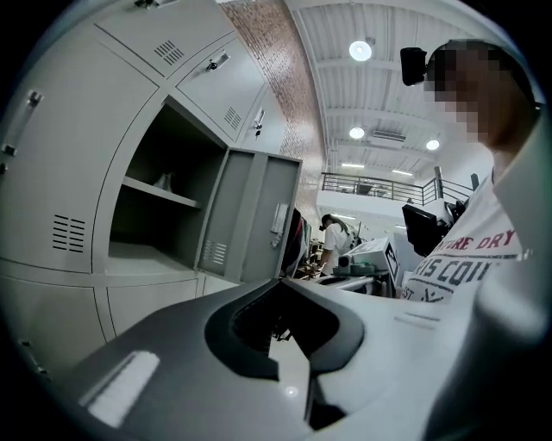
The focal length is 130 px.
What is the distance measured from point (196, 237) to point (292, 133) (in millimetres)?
2232

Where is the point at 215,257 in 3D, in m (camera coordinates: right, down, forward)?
(-0.189, 0.120, 0.369)

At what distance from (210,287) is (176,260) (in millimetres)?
155

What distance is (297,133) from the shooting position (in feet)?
7.10

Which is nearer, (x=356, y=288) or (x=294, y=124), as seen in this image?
(x=356, y=288)

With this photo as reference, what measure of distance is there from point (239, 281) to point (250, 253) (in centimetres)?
8.9

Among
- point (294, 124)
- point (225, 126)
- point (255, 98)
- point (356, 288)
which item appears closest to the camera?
point (356, 288)

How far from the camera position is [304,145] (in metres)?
2.63

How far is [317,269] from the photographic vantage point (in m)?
1.79

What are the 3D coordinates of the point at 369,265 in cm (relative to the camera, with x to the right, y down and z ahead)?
(13.9, 7.0, 16.4)

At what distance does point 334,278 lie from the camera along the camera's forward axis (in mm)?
200

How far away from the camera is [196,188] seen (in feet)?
1.37

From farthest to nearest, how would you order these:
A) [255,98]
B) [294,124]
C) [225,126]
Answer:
[294,124]
[255,98]
[225,126]

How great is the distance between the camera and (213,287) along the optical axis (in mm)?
425

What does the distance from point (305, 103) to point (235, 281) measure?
3511mm

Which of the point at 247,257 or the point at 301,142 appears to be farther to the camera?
the point at 301,142

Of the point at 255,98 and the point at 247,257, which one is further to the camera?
the point at 255,98

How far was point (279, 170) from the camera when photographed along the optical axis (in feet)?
1.33

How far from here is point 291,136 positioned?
6.226 feet

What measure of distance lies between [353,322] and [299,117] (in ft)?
9.61

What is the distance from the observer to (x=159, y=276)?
0.820 ft

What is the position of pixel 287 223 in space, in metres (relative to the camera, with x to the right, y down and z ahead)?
(0.032, 0.013, 0.375)

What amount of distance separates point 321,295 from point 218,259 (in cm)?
36.8
